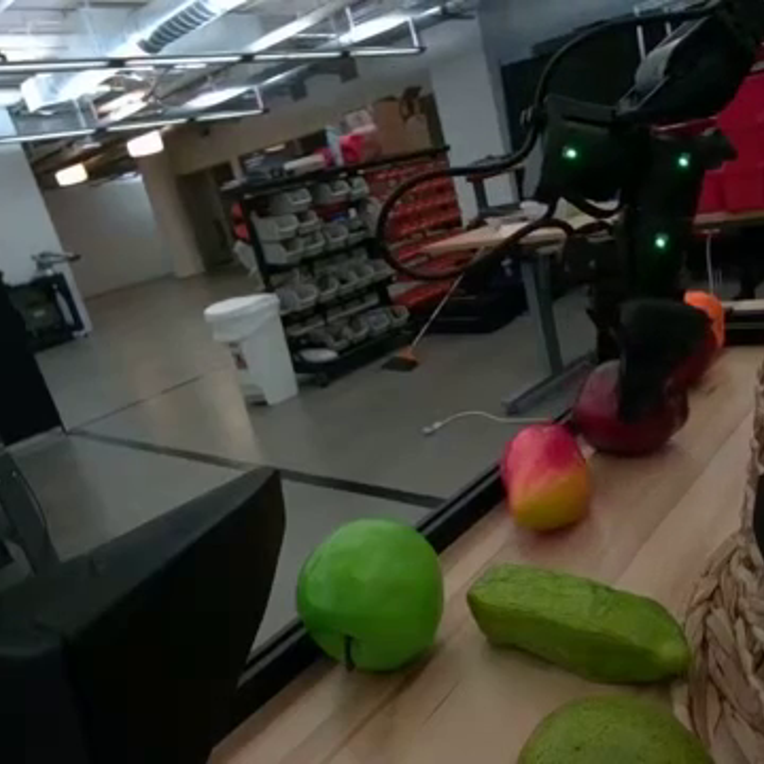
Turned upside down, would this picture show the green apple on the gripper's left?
no
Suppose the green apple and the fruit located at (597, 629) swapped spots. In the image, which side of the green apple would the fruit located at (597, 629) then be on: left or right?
left
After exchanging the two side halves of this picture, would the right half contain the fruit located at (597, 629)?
no
